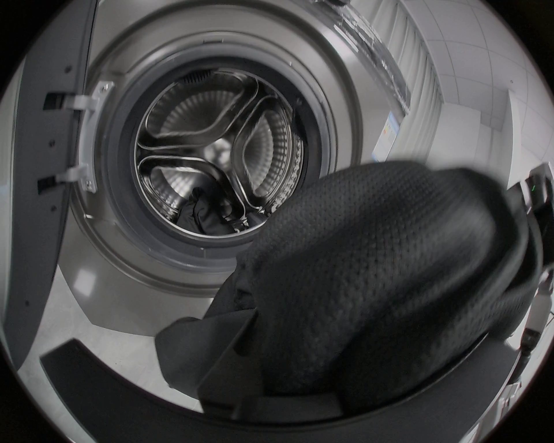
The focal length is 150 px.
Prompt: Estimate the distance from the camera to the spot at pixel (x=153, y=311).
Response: Approx. 0.224 metres.

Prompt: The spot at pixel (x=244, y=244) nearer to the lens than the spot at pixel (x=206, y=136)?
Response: Yes.

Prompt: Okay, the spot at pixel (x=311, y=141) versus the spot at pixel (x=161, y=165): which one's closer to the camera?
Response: The spot at pixel (x=311, y=141).

